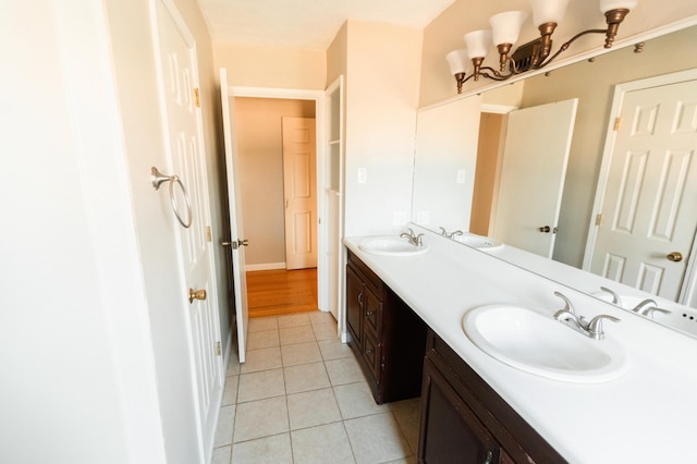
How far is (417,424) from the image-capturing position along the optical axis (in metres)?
1.76

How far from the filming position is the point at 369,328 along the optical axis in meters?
1.95

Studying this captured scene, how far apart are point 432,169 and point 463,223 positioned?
0.51m

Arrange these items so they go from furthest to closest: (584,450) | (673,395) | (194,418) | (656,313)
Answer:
1. (194,418)
2. (656,313)
3. (673,395)
4. (584,450)

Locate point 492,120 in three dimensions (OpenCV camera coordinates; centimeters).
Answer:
(76, -58, 163)

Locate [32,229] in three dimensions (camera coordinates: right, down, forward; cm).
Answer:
(-70, -1, 69)

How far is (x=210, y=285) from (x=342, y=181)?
111 cm

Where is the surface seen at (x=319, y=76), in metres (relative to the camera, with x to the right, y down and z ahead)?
(-0.24, -1.28, 2.57)

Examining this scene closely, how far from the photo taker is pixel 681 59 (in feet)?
2.92

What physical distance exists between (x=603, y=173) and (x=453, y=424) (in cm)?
103

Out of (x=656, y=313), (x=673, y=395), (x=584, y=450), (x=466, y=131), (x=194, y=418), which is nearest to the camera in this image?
(x=584, y=450)

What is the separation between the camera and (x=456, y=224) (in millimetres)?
1967

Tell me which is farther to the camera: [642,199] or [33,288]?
[642,199]

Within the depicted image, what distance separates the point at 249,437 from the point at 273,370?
53 centimetres

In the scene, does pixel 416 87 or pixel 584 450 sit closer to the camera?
pixel 584 450

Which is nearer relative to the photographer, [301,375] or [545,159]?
[545,159]

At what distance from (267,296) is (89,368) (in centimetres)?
259

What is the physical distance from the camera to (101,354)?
2.62 ft

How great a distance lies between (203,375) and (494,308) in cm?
136

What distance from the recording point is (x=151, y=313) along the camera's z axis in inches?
34.6

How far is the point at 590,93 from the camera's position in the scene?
3.74 feet

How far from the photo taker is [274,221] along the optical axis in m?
4.05

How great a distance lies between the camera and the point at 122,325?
0.80 m
